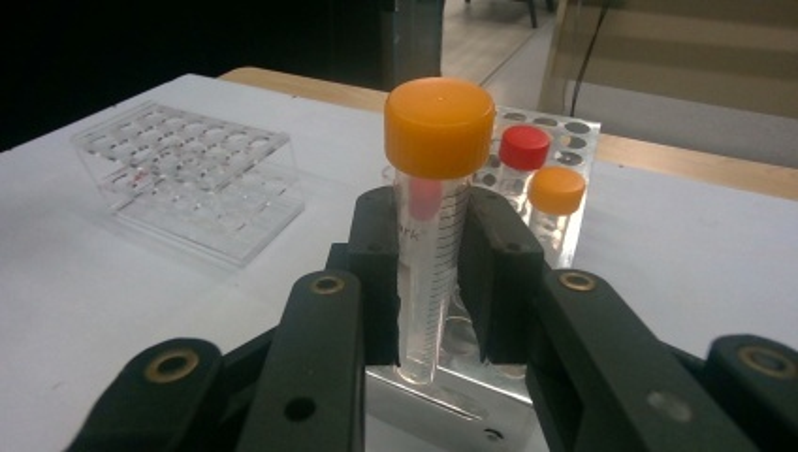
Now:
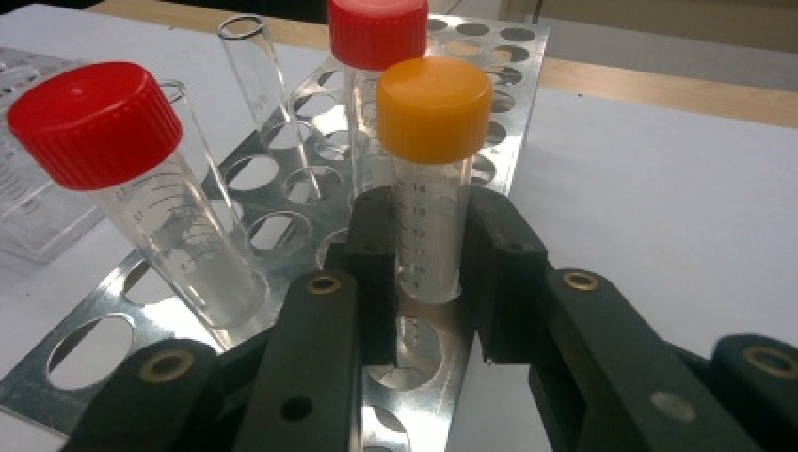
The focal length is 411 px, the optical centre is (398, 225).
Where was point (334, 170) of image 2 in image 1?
hidden
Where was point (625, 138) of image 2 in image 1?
[656, 202]
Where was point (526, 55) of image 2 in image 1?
[584, 143]
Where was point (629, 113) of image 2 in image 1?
[660, 182]
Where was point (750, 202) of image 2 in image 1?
[753, 255]
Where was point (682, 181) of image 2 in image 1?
[700, 237]
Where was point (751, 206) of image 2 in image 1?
[754, 258]
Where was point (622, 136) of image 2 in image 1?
[653, 200]
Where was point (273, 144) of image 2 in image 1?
hidden
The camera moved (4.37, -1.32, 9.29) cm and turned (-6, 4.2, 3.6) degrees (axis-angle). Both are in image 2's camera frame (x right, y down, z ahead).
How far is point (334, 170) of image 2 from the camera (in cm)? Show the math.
In image 1: hidden, so can't triangulate
Depth ≈ 14.2 cm
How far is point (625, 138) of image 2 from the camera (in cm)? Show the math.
In image 1: (656, 202)
Lens distortion: small
Corrected for the turn = (656, 202) rotated by (6, -4.2, -3.6) degrees = (616, 145)
Disparity in x = 616 − 625 = -9 px, too small to triangulate
Depth ≈ 27.6 cm
